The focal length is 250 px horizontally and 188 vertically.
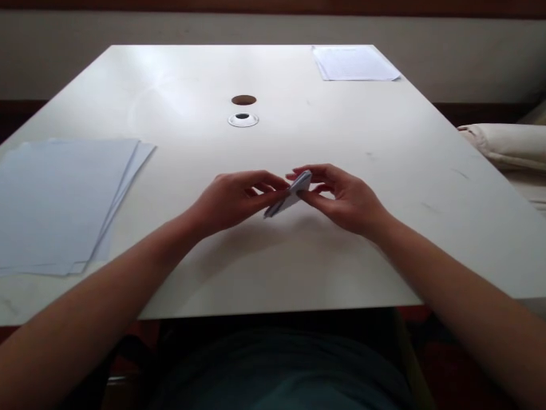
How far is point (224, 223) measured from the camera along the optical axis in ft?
0.957

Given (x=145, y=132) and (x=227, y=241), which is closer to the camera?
(x=227, y=241)

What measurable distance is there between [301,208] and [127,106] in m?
0.513

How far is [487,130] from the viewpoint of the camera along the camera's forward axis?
2.865 feet

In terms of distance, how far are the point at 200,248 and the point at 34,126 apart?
0.539 metres

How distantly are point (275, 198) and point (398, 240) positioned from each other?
154 mm

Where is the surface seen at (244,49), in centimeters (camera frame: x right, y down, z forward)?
(-9.8, -69.1, 74.0)

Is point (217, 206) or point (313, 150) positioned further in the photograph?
point (313, 150)

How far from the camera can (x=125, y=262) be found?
266 millimetres

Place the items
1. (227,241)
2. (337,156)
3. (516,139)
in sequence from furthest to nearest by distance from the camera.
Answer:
(516,139) → (337,156) → (227,241)

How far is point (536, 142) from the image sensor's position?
0.830 metres

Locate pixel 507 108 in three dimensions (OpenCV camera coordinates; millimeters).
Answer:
(1875, -1013, 1854)

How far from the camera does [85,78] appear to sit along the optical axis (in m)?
0.620

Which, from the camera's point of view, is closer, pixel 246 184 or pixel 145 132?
pixel 246 184

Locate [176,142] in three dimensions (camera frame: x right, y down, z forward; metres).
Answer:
(-0.190, -0.163, 0.470)

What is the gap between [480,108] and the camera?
183.1 centimetres

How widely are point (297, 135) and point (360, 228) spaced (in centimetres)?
29.7

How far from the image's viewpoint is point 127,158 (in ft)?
1.441

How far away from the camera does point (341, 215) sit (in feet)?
0.962

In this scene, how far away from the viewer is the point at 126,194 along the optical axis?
0.398 m

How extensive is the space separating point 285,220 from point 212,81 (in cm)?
56.2

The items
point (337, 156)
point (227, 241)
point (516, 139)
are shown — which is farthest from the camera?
point (516, 139)

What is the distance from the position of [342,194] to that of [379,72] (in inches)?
24.88
